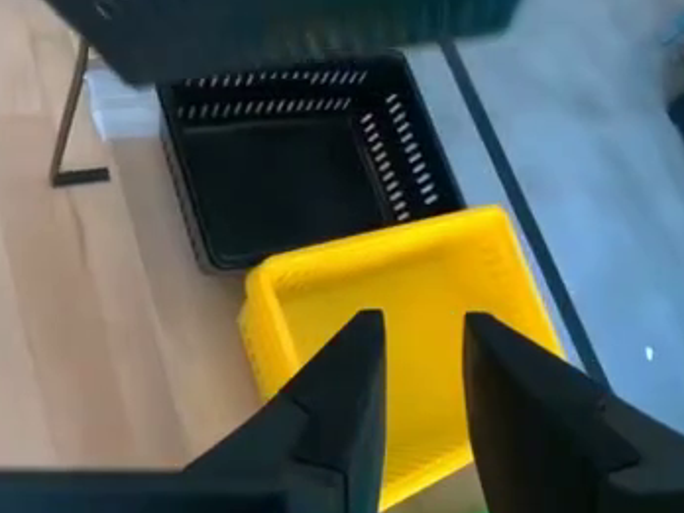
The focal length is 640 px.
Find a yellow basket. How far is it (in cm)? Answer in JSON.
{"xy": [431, 270], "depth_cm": 35.1}
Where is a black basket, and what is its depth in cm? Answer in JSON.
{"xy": [301, 144], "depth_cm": 39.8}
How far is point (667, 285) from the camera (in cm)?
215.3
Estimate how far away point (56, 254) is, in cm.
44.7
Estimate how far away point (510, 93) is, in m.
2.108
